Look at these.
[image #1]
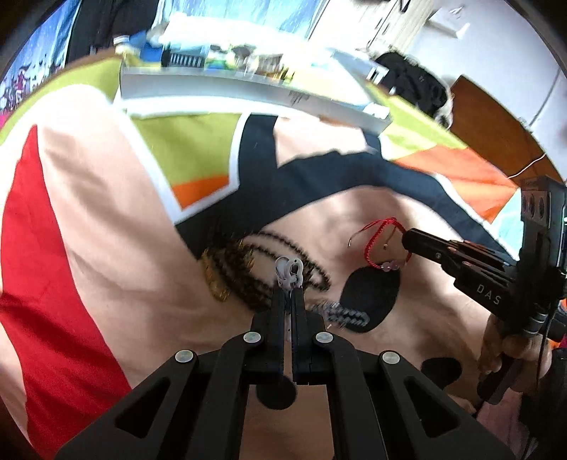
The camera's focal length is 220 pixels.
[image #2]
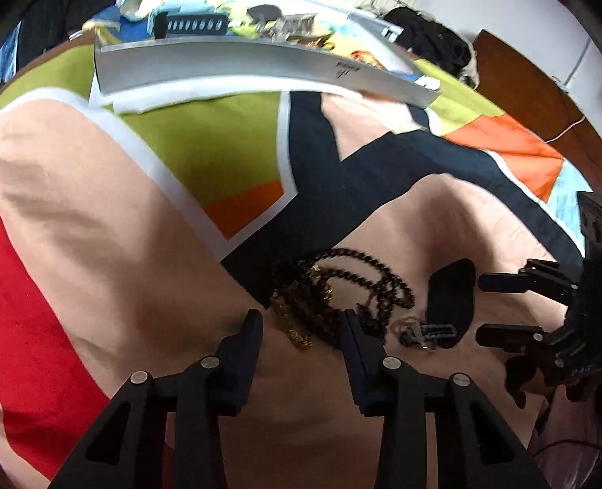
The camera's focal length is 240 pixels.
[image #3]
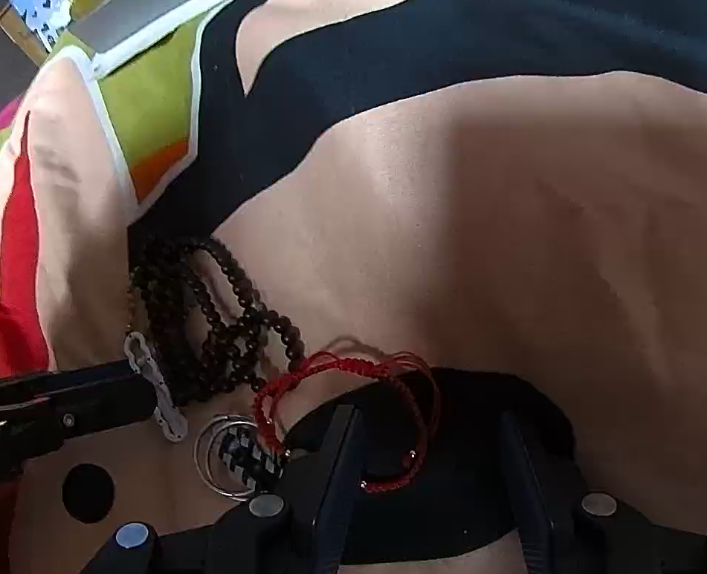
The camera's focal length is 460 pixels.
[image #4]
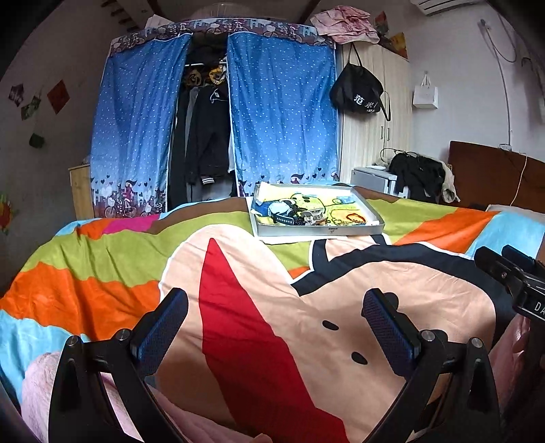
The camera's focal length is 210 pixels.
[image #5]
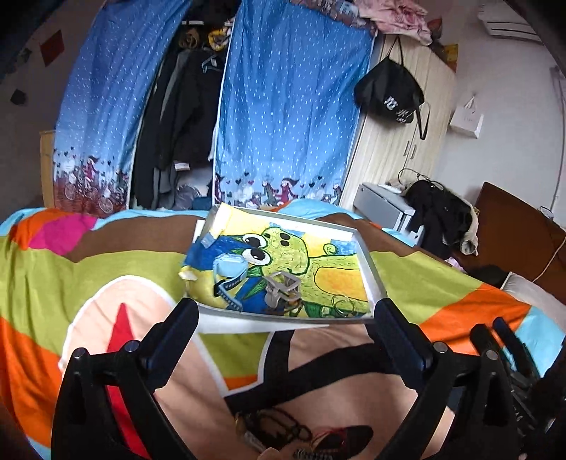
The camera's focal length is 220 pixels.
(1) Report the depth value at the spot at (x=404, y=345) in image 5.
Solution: Approximately 0.072 m
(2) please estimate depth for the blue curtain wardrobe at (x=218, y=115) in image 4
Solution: Approximately 1.073 m
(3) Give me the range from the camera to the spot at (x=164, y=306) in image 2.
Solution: Approximately 0.100 m
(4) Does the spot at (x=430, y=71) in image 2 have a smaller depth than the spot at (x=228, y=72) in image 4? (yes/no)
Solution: Yes
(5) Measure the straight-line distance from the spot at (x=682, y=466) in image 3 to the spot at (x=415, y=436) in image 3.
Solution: Approximately 0.072 m
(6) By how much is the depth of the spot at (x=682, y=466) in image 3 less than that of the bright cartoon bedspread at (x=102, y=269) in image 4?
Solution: 0.295 m
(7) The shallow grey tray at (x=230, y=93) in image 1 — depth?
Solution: Approximately 0.169 m
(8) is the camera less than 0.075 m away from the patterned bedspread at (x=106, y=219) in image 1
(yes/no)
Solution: No
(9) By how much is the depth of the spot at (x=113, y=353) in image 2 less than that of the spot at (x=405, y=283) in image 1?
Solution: 0.135 m
